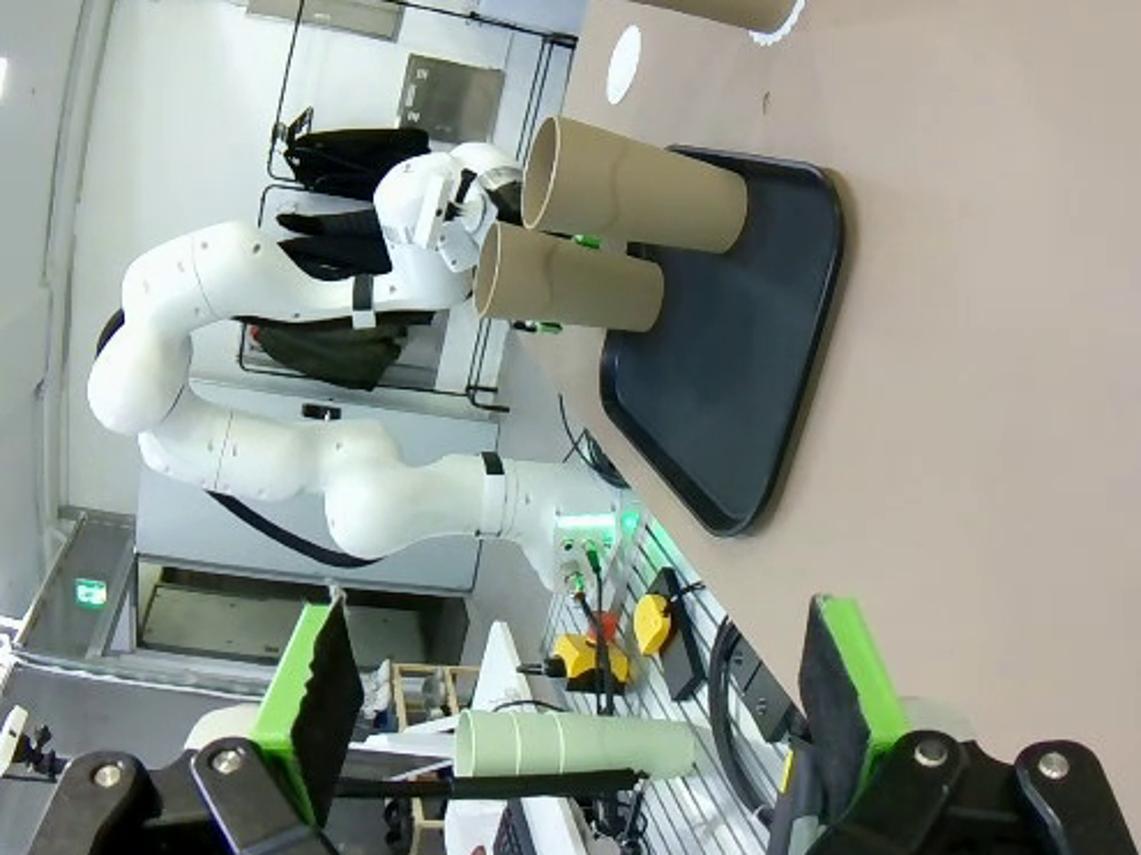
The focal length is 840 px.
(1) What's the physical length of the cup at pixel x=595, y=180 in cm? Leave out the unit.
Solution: 17.0
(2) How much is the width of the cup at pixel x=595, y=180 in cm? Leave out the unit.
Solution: 6.9
